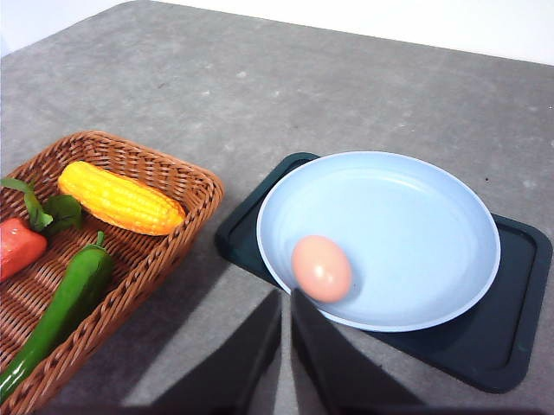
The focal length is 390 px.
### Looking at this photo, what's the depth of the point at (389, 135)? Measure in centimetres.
around 47.6 centimetres

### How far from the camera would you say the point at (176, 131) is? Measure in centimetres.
around 50.2 centimetres

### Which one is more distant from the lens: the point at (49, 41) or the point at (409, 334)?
the point at (49, 41)

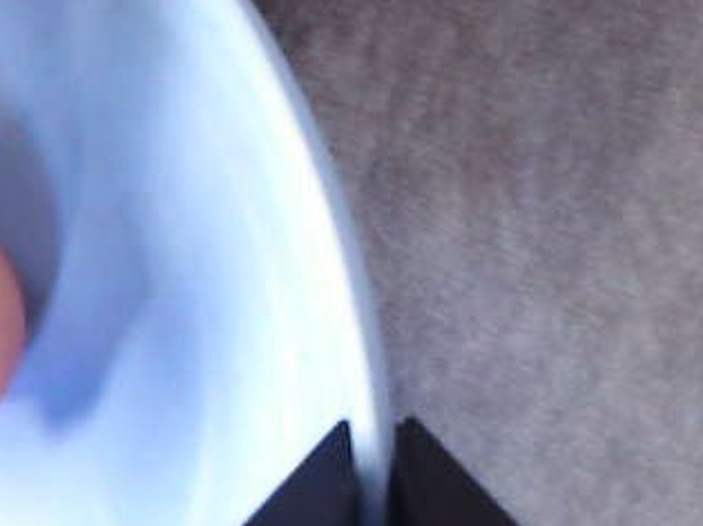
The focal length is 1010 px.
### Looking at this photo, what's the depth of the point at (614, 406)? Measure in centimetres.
around 21.9 centimetres

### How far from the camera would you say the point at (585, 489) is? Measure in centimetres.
around 22.3 centimetres

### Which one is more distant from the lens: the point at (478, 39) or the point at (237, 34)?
the point at (478, 39)

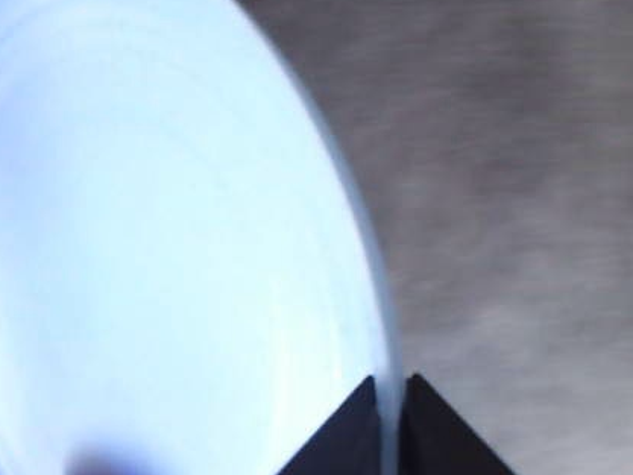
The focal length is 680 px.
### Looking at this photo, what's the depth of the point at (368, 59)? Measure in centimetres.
around 22.1 centimetres

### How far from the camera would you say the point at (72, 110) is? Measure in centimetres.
around 17.8 centimetres

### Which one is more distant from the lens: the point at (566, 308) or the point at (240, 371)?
the point at (566, 308)

